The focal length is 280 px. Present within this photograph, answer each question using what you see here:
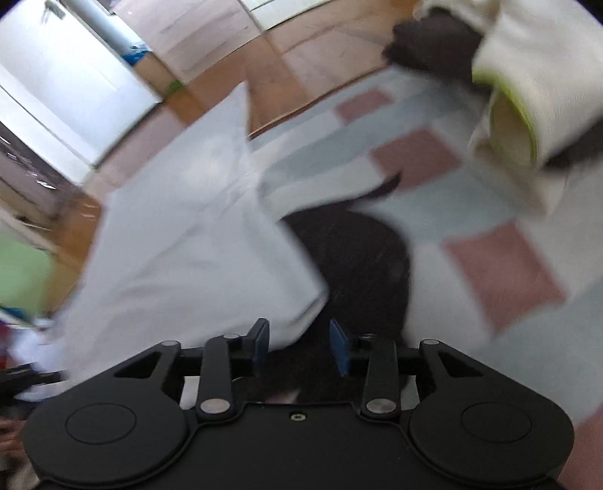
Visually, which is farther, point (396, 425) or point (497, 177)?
point (497, 177)

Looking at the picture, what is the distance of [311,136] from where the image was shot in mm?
316

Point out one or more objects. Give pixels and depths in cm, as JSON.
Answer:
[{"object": "black garment", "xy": [361, 256], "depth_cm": 19.6}, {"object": "checked cloth", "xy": [501, 264], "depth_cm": 14.9}]

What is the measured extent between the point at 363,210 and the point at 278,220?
0.267 ft

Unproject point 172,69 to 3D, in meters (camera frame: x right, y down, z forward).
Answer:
(-0.635, -0.928, 1.022)

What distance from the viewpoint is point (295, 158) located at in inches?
11.93

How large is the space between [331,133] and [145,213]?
35.6 centimetres

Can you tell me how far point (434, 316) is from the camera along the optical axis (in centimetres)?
15.4

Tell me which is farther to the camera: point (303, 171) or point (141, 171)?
point (141, 171)

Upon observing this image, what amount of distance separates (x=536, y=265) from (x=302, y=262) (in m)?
0.171

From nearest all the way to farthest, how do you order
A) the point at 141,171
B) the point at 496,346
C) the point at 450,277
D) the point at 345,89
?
the point at 496,346, the point at 450,277, the point at 345,89, the point at 141,171

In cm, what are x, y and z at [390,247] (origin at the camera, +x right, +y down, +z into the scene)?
(6.1, -0.9, 19.0)

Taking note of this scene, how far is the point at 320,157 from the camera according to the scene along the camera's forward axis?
283 millimetres

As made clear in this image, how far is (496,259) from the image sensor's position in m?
0.152

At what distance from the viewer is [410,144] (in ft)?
0.766

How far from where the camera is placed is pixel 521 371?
0.112 meters

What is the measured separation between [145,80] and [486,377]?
164.7 cm

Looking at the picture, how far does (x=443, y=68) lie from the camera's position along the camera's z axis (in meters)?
0.173
